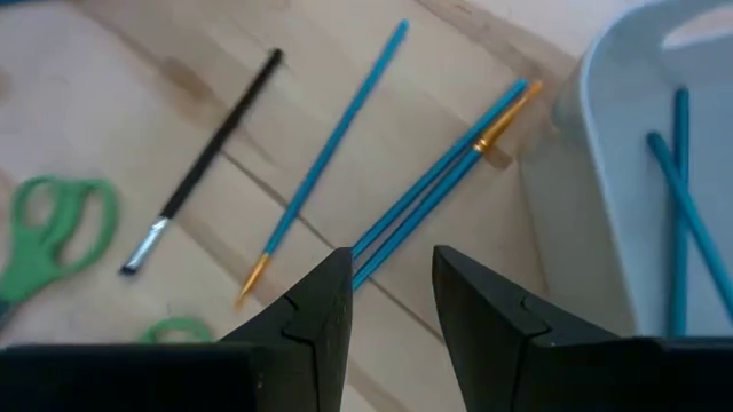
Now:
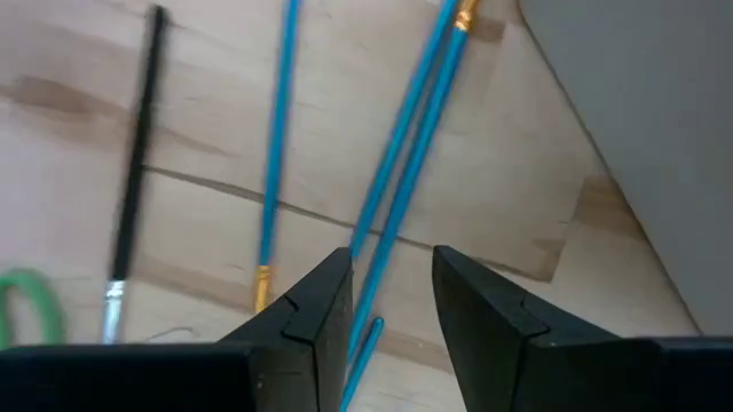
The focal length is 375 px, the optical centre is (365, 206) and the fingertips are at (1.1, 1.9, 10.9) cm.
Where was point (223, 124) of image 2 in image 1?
[285, 143]
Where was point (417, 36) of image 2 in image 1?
[444, 140]
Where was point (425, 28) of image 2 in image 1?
[453, 137]
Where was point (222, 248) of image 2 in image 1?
[244, 230]
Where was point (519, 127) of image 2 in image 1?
[488, 240]
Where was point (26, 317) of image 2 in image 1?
[92, 215]
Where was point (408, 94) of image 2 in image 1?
[422, 177]
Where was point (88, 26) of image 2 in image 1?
[229, 44]
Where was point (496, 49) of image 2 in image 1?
[498, 174]
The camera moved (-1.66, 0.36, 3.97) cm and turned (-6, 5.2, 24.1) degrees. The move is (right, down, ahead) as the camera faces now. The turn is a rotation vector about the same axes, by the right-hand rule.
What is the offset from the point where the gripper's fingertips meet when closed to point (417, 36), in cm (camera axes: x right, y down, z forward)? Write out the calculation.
Same point in image 1: (444, 140)
Lens distortion: small
Corrected for the turn = (444, 140) rotated by (6, -5.2, -24.1) degrees = (369, 81)
Shift in x = 369 - 417 = -48 px
Pixels from centre = 369 - 365 = 4 px
Depth = (focal length · move right - pixels from centre · move ahead) / shift = (375 · (-1.66) - 4 · 3.97) / (-48) = (-622.5 - 15.88) / (-48) = -638.38 / (-48) = 13.3 cm
Right of the camera = (x - centre x) · depth / focal length = (417 - 365) · 13.3 / 375 = 1.8 cm
Down from the camera = (y - centre y) · depth / focal length = (36 - 206) · 13.3 / 375 = -6.0 cm
Offset = (right, down, depth) - fingertips = (1.8, -6.0, 13.3) - (1.1, 1.9, 10.9) = (0.7, -7.9, 2.4) cm
Between the fingers? no
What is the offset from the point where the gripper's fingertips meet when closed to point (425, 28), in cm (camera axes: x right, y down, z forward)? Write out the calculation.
Same point in image 1: (453, 137)
Lens distortion: small
Corrected for the turn = (453, 137) rotated by (6, -5.2, -24.1) degrees = (376, 74)
Shift in x = 376 - 425 = -49 px
Pixels from centre = 376 - 365 = 11 px
Depth = (focal length · move right - pixels from centre · move ahead) / shift = (375 · (-1.66) - 11 · 3.97) / (-49) = (-622.5 - 43.67) / (-49) = -666.17 / (-49) = 13.6 cm
Right of the camera = (x - centre x) · depth / focal length = (425 - 365) · 13.6 / 375 = 2.2 cm
Down from the camera = (y - centre y) · depth / focal length = (28 - 206) · 13.6 / 375 = -6.5 cm
Offset = (right, down, depth) - fingertips = (2.2, -6.5, 13.6) - (1.1, 1.9, 10.9) = (1.1, -8.4, 2.7) cm
Between the fingers? no
